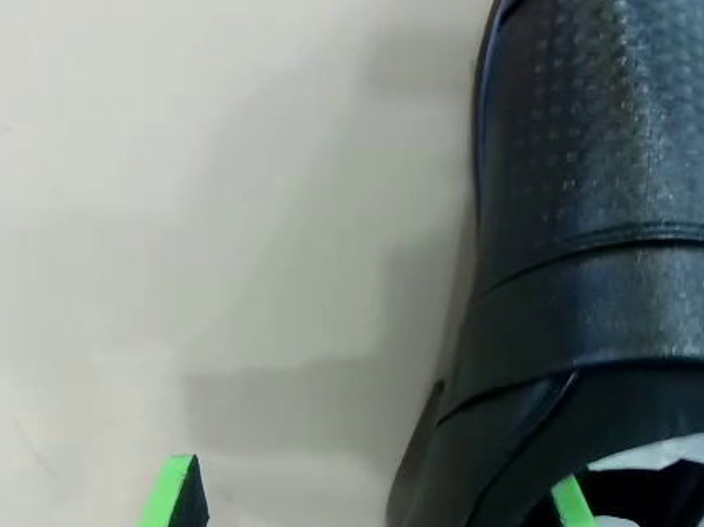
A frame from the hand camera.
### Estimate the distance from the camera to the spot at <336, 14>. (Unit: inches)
6.4 inches.

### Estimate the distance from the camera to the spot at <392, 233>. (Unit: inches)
7.1 inches.

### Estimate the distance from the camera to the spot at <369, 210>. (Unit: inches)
7.0 inches.

